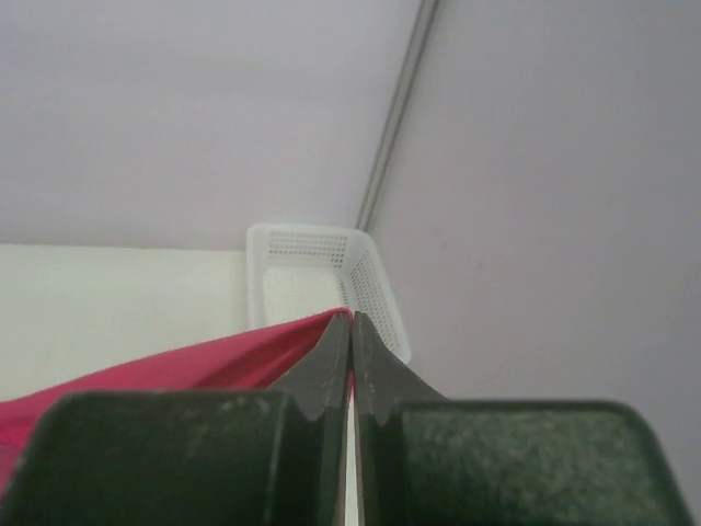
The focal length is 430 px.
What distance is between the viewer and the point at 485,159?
0.55 metres

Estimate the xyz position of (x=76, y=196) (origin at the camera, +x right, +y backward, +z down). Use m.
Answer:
(-0.509, -0.780, -0.133)

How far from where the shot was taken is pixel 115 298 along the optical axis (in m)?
0.78

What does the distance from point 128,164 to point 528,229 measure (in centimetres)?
67.6

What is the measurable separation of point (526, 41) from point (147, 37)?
0.53 m

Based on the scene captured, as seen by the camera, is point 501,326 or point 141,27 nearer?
point 501,326

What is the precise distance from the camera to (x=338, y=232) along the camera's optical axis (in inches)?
36.36

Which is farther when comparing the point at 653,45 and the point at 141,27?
the point at 141,27

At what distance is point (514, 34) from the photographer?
0.50m

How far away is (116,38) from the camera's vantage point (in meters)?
0.62

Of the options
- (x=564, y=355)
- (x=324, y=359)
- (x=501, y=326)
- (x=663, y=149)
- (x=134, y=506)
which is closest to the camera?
(x=134, y=506)

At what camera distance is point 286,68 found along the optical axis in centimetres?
70.0

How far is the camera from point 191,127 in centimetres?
73.5

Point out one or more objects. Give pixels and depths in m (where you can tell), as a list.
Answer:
- counter (110, 290): 0.792 m
- white basket (372, 290): 0.863 m
- pink t-shirt (197, 367)

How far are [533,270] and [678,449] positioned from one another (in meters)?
0.20

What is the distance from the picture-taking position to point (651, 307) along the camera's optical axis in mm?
334

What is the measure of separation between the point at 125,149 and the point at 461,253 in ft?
1.95

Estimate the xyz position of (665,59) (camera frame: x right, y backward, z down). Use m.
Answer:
(0.243, -0.328, -0.162)
